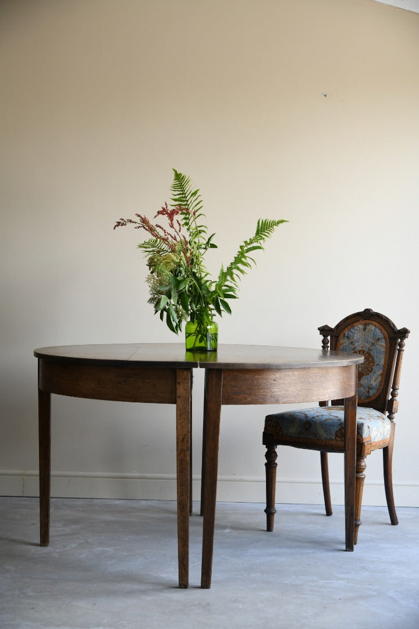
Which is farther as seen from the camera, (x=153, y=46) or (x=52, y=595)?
(x=153, y=46)

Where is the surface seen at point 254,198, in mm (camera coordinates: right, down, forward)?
(232, -605, 3176)

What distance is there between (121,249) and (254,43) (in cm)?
129

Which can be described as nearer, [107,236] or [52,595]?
[52,595]

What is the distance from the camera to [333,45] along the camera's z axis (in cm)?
319

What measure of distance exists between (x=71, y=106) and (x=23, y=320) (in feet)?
3.77

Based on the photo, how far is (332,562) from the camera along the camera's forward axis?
2209 millimetres

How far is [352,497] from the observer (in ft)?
7.47

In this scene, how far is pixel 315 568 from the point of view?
214 cm

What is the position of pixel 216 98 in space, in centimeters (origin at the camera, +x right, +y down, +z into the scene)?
(4, -113, 319)

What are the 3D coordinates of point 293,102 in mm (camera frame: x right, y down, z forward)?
(437, -1110, 3186)

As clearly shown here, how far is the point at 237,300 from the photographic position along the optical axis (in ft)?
10.2

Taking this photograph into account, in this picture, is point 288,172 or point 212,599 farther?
point 288,172

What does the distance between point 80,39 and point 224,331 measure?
1714 mm

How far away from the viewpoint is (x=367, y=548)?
2391 mm

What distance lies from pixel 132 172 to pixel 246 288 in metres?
0.85

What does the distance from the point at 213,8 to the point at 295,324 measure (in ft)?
5.62

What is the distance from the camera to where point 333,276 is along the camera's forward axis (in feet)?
10.4

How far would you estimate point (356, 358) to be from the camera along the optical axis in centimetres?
217

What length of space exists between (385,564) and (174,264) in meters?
1.33

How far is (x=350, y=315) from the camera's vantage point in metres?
2.88
